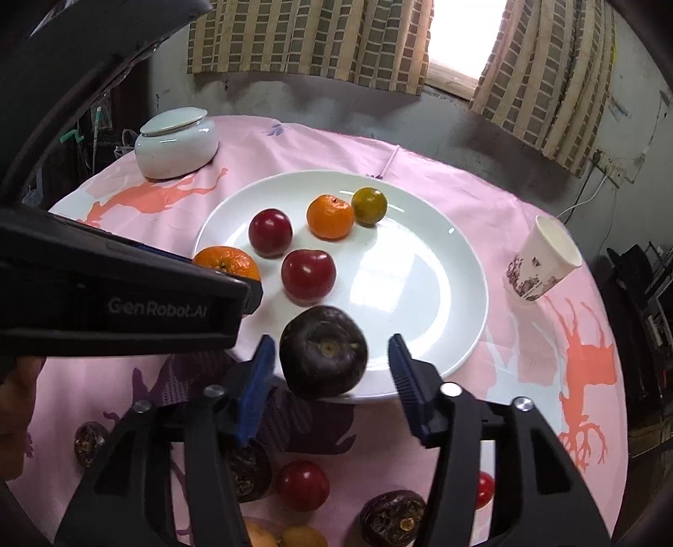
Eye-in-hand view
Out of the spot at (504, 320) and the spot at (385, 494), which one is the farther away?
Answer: spot at (504, 320)
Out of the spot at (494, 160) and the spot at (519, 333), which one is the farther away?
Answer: spot at (494, 160)
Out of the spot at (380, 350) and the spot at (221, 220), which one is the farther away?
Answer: spot at (221, 220)
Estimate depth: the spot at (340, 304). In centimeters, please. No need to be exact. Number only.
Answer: 20
